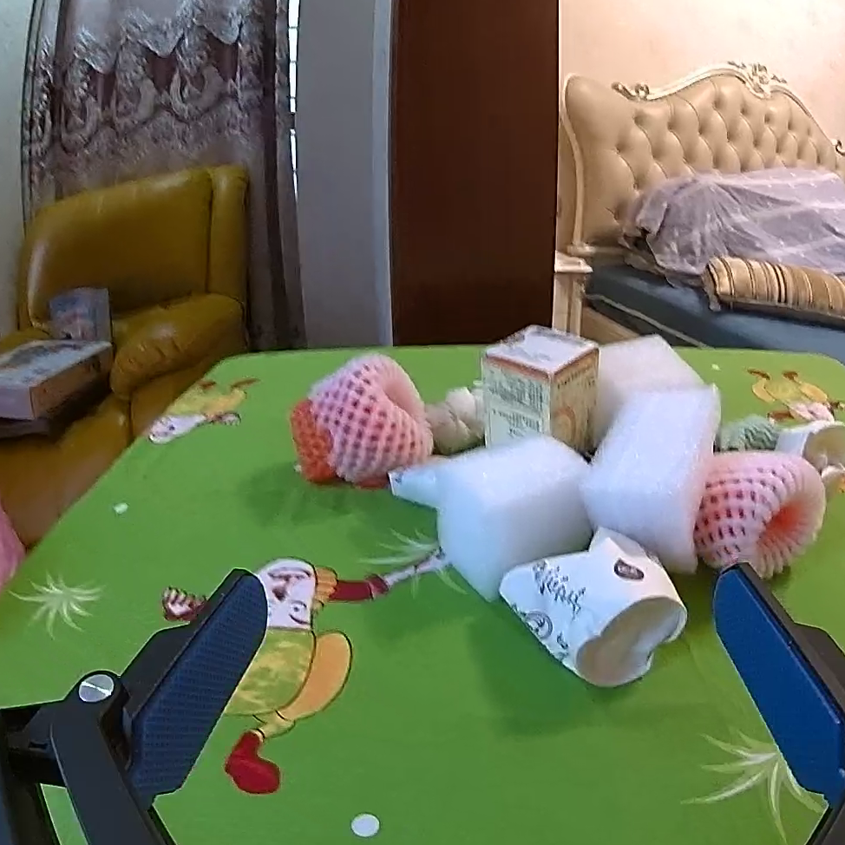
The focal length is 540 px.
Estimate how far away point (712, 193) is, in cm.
162.3
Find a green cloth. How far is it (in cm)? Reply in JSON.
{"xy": [488, 761], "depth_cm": 18.0}
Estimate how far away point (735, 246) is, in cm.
163.5
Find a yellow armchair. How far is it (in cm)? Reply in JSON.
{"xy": [141, 302], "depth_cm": 131.8}
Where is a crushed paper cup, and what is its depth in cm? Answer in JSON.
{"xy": [592, 615], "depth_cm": 20.1}
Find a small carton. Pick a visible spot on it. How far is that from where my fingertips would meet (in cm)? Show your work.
Where the fingertips would meet: pixel (492, 563), depth ≈ 13.1 cm
Small carton: pixel (540, 385), depth ≈ 29.6 cm
Ahead = object depth - fingertip depth = 29.6 - 13.1 = 16.5 cm
Right of the fingertips ≈ 2.6 cm
Down from the fingertips ≈ -5.6 cm
Straight-line distance = √(ahead² + right² + down²) = √(16.5² + 2.6² + (-5.6)²) = 17.6 cm
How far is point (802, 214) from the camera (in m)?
1.650
